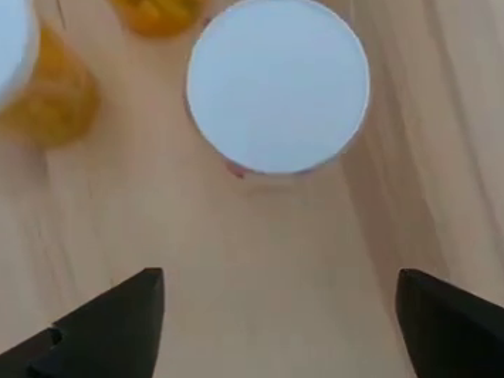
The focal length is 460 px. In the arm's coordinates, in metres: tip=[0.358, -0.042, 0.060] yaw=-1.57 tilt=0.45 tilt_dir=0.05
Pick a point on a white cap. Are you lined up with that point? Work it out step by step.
White cap: at (276, 84)
Spot straight below the gripper: (276, 271)
Error right in the image ≈ -0.003 m
Error up in the image ≈ 0.049 m
Image right, in the arm's axes = (cos(yaw), sin(yaw)) = (cos(-1.57), sin(-1.57)) = (0.001, -1.000)
Image up, in the arm's axes = (-sin(yaw), cos(yaw)) = (1.000, 0.001)
Move = error right * image right + error up * image up = -0.003 * (0.001, -1.000) + 0.049 * (1.000, 0.001) = (0.049, 0.003) m
New position = tip + move = (0.358, -0.042) + (0.049, 0.003) = (0.407, -0.039) m
Length of the move = sqrt(0.049^2 + 0.003^2) = 0.049 m
Lined up (within 0.02 m)? 0.049 >= 0.02, so no
